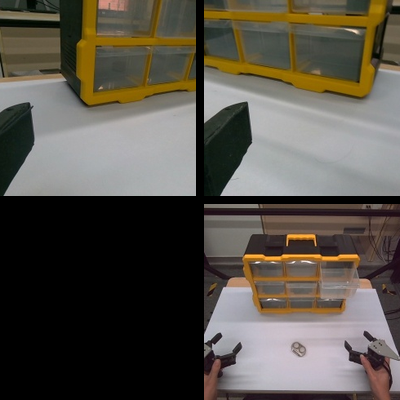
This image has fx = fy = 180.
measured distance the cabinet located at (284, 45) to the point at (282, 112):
0.12 m
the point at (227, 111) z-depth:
0.08 m
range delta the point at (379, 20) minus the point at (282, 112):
-0.04 m
